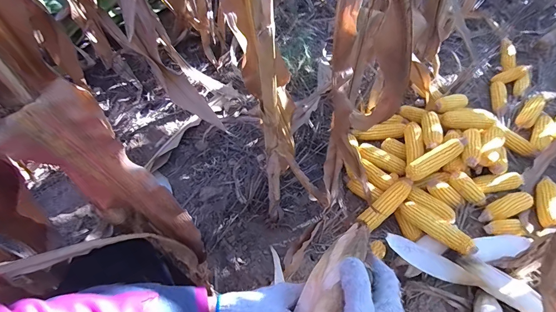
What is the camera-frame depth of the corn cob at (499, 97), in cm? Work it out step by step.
Edge pixels: (497, 80), (500, 113)
True span across the view ≈ 12.9 cm
Span in pixels = √((500 − 497)² + (113 − 80)²) = 33 px
Focal length ≈ 310 px
Depth = focal length × true span / span in pixels = 310 × 12.9 / 33 = 121.2 cm
